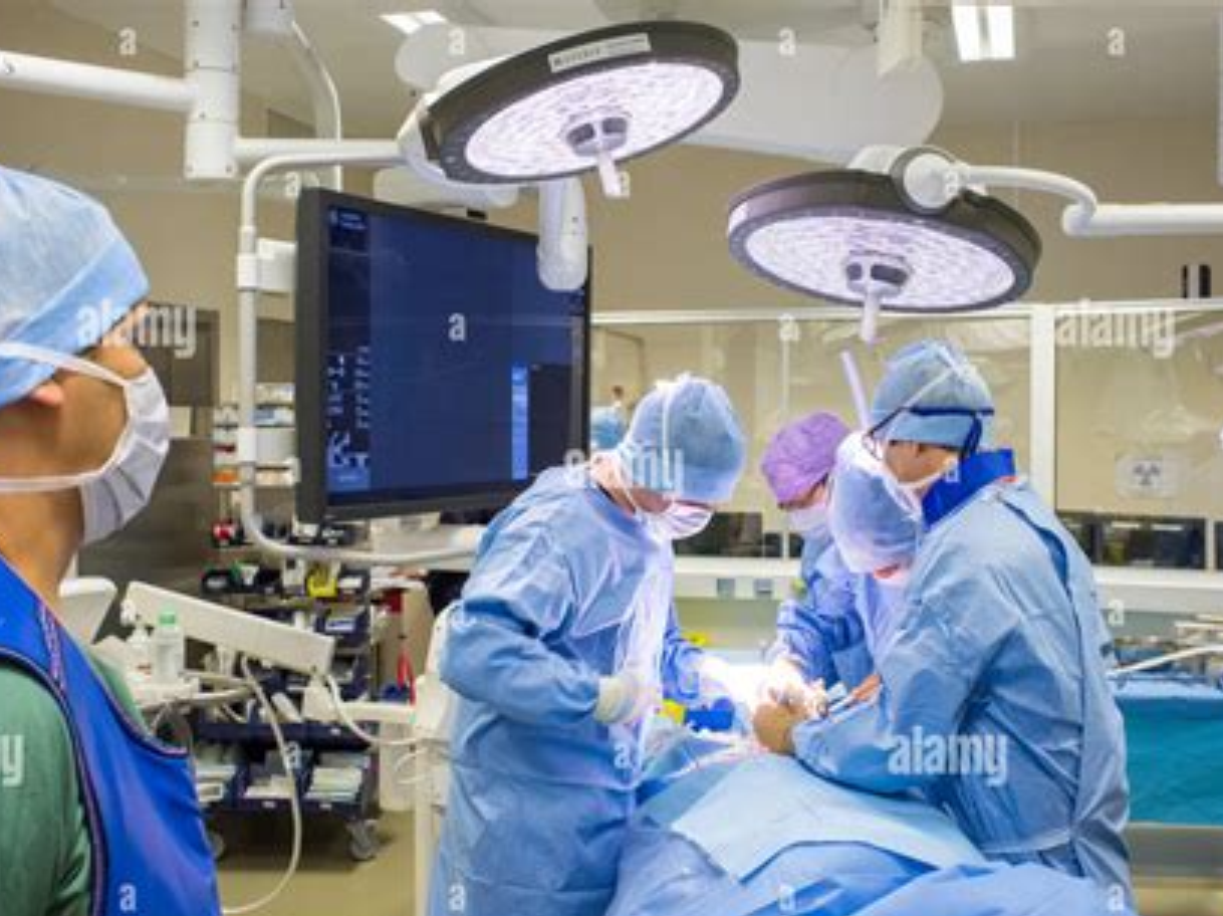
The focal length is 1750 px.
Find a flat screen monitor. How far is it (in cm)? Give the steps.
Position in the image: (429, 363)
Edge pixels: (356, 197), (489, 507)
Apparent span = sqrt((489 - 356)^2 + (507 - 197)^2) = 337 px
Real span ≈ 64.6 cm
Depth = focal length * real span / apparent span = 1750 * 64.6 / 337 = 335.5 cm
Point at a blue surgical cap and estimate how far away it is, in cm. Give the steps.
Position in the image: (869, 513)
Edge pixels: (844, 444), (887, 567)
Apparent span = sqrt((887 - 844)^2 + (567 - 444)^2) = 130 px
Real span ≈ 28.3 cm
Depth = focal length * real span / apparent span = 1750 * 28.3 / 130 = 381.0 cm
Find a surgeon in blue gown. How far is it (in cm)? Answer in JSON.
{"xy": [570, 673], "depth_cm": 336.7}
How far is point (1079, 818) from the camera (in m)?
3.328
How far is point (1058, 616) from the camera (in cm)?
330.8
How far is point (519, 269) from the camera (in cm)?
352.6
